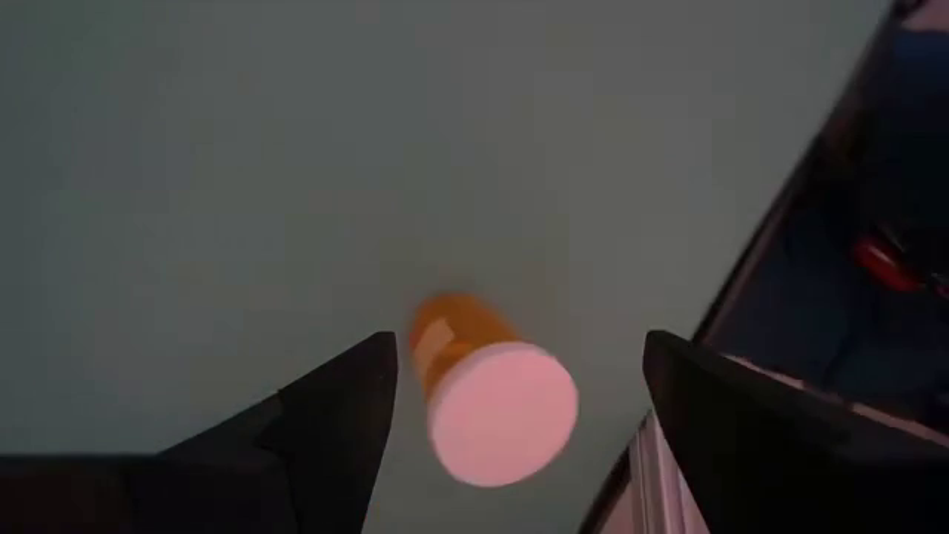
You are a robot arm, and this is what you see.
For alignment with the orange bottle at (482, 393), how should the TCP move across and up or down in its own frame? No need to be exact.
Left by 1 cm, down by 3 cm.

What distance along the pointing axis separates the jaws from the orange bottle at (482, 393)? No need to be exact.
3 cm.

